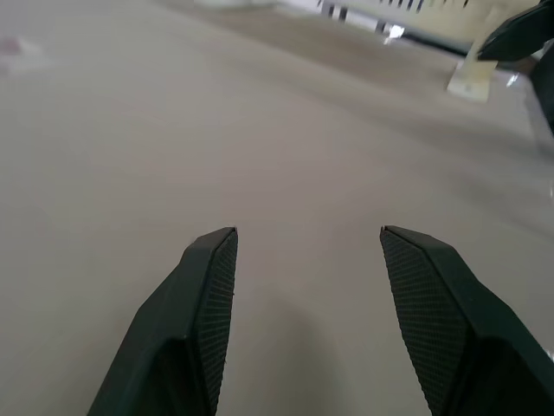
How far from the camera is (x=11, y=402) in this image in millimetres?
85

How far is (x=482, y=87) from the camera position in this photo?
40.9cm

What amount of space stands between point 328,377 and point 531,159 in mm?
271

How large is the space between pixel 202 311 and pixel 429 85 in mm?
408

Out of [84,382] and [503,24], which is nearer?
[84,382]

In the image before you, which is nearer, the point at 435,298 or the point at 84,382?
the point at 435,298

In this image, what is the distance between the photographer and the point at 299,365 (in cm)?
10.2

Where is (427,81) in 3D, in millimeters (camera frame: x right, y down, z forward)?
(173, -148, 396)

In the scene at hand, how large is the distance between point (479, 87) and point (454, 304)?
43.9 centimetres

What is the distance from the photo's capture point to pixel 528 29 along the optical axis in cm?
19.8

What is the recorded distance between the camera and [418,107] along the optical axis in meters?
0.324

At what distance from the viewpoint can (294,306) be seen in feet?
0.385

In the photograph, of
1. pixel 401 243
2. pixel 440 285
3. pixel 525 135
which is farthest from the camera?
pixel 525 135

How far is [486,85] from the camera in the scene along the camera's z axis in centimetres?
41.9

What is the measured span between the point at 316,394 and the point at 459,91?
39.7 centimetres

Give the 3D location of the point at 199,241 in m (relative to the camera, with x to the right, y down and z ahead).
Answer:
(-0.020, 0.008, 0.085)

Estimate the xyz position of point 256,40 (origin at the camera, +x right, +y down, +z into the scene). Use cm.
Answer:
(-2.6, -19.8, 39.8)

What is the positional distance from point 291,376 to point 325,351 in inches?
0.59

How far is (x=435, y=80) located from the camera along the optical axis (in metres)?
0.408

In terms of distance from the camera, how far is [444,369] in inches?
2.61

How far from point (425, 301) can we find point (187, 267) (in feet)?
0.170

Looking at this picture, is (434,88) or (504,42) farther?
(434,88)

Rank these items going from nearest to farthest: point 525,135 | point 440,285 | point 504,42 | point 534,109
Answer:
point 440,285 < point 504,42 < point 525,135 < point 534,109
